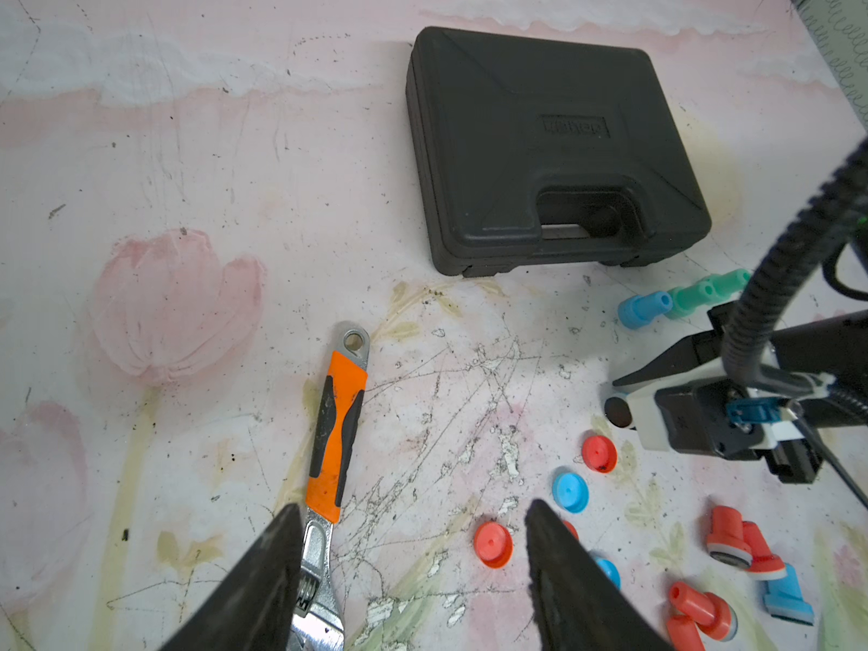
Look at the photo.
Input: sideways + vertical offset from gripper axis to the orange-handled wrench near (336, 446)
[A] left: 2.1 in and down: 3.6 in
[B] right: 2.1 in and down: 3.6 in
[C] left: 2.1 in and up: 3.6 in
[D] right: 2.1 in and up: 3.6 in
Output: [A]
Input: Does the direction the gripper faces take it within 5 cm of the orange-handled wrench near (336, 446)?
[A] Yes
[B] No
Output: [B]
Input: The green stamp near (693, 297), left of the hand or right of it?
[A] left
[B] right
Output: [B]
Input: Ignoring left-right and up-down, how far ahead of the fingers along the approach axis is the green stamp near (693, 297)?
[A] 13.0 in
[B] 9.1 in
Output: [B]
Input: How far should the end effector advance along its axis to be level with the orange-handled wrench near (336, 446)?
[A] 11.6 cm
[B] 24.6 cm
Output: [A]
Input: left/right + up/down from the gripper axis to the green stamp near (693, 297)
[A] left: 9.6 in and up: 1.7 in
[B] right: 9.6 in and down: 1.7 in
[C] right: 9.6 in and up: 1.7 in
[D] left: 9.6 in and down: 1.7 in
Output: [B]
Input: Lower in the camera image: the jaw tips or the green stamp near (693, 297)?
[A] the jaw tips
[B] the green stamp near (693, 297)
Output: [A]
